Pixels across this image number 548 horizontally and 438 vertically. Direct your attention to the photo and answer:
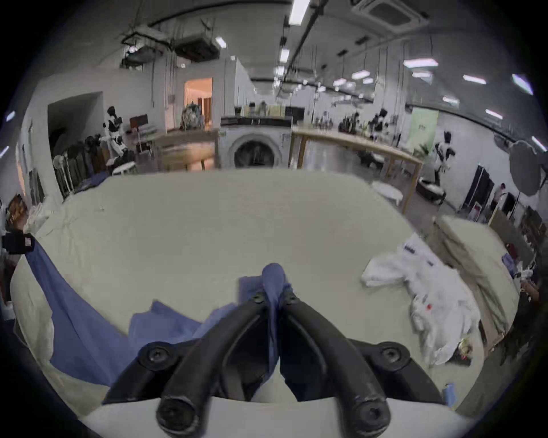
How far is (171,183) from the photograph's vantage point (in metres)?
0.663

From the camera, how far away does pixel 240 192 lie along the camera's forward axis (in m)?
0.613

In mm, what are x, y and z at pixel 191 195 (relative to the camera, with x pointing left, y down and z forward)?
(324, -92, 577)

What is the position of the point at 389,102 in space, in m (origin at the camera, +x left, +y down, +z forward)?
(-4.187, -4.231, 3.840)

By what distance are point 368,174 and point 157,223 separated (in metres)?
3.888

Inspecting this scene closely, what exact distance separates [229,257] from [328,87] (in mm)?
8517

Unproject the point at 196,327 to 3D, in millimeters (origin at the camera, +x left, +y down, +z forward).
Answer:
(134, 187, 219)

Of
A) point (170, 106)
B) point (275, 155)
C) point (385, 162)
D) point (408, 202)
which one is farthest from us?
point (170, 106)

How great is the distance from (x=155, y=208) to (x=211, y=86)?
258.08 inches

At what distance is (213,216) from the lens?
47.9cm

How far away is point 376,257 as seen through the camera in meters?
0.365

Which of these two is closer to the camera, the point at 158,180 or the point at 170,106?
the point at 158,180

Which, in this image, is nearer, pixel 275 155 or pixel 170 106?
pixel 275 155

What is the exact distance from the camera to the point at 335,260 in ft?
1.200

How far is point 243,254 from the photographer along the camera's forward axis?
36.8 centimetres

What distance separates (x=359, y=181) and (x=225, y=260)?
33.32 inches

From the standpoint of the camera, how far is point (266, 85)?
5.783m

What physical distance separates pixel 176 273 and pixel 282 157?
124.1 centimetres

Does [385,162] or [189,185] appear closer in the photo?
[189,185]

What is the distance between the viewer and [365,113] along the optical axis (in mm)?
5203

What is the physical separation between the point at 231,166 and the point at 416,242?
138.4 cm

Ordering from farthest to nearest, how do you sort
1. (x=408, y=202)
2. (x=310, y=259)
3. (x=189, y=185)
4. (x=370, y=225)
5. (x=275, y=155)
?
(x=408, y=202), (x=275, y=155), (x=189, y=185), (x=370, y=225), (x=310, y=259)

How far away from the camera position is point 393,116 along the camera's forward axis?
4.092m
